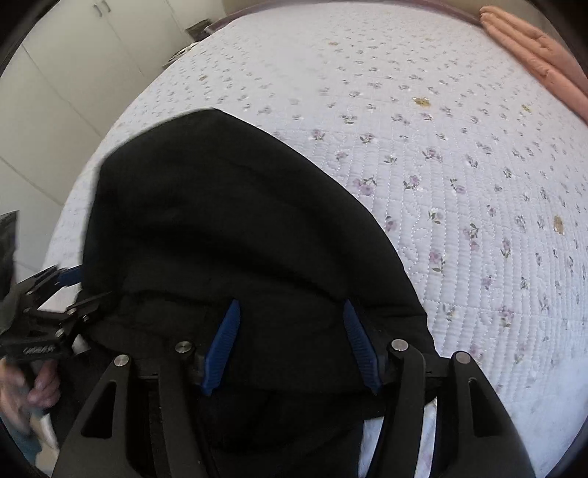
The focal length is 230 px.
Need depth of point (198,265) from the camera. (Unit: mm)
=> Around 126 mm.
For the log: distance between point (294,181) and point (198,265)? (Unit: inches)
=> Around 2.9 in.
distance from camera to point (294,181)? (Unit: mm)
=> Around 123 mm.
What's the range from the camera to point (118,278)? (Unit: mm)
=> Around 124 mm.
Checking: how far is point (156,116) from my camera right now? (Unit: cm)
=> Around 34.2 cm.
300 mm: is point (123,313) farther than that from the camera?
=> No.
